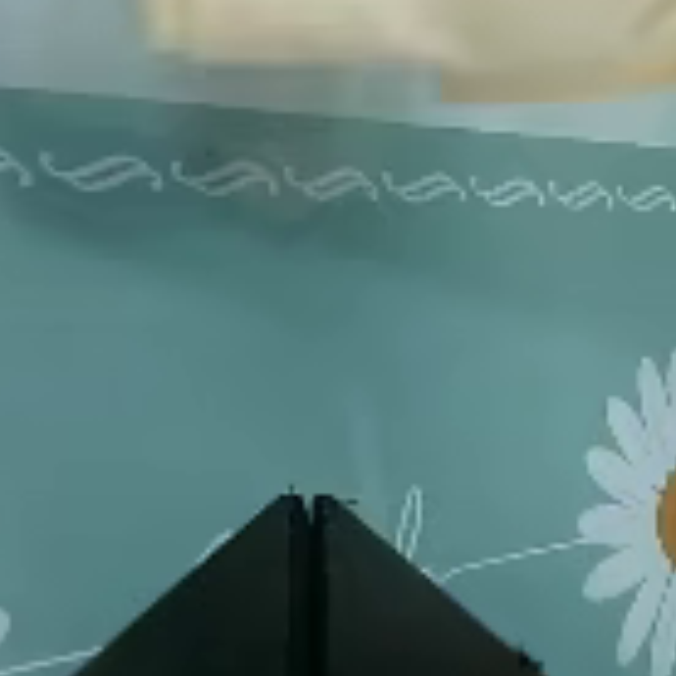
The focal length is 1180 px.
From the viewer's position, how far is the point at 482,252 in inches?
14.05

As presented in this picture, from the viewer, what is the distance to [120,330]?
0.919 ft

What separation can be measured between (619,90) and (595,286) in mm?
69

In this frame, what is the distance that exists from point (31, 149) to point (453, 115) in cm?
13.5

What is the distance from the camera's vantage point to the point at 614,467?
390 millimetres

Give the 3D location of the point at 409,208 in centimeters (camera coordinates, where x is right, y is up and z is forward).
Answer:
(2.0, 3.7, 34.0)

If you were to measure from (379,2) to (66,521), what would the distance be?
0.560 feet

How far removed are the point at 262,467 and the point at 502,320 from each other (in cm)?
9.8

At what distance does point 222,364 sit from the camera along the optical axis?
29.8cm

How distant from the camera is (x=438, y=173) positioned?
34.7cm

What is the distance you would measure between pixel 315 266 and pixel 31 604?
4.53 inches

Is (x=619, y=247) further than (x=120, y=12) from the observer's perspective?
Yes

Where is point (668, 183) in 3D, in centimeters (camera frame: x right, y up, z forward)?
(11.6, 5.4, 41.5)

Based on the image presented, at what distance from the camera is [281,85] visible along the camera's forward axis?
1.030ft

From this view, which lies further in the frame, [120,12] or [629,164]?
[629,164]

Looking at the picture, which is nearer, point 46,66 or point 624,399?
point 46,66

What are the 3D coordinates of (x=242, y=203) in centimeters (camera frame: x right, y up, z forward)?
(-2.5, 3.5, 30.4)

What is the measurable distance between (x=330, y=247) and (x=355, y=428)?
5.0 centimetres

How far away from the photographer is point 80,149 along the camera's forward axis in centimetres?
27.6

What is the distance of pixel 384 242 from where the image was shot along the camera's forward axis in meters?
0.333

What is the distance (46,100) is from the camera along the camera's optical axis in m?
0.272
